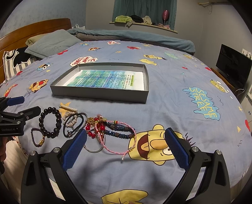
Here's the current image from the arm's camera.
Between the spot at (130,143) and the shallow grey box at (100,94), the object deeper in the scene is the shallow grey box at (100,94).
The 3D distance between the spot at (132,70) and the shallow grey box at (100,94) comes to 0.20 m.
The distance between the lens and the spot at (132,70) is 0.36 m.
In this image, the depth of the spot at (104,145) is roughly 0.16 m.
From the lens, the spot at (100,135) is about 0.17 m away.
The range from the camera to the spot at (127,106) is 0.22 m.
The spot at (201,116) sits 0.21 m from the camera.
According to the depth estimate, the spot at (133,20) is 1.62 m from the camera.
